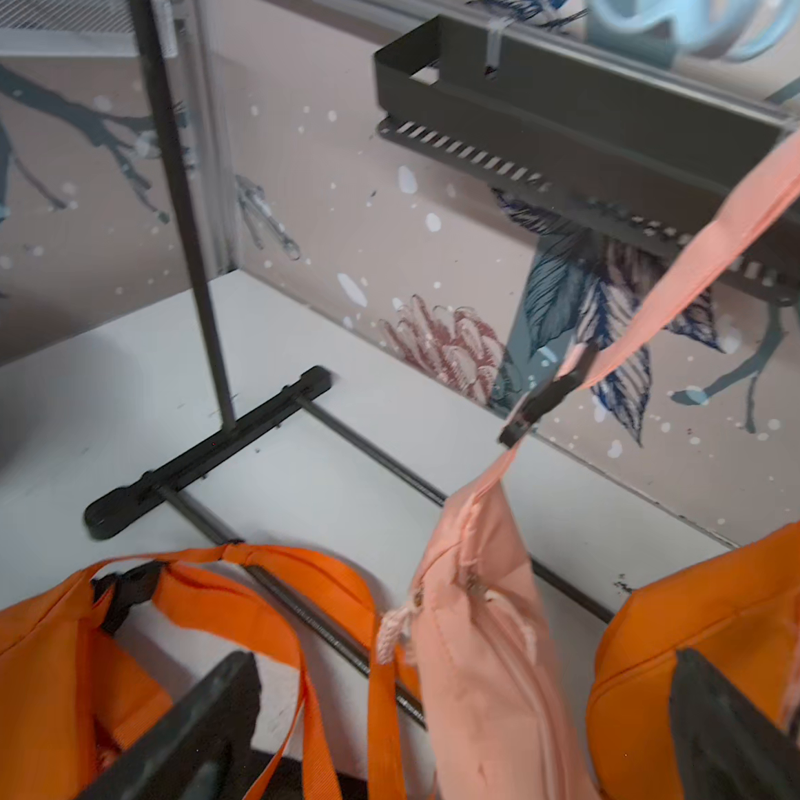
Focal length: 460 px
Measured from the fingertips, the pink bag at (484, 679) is 22.6 cm away.
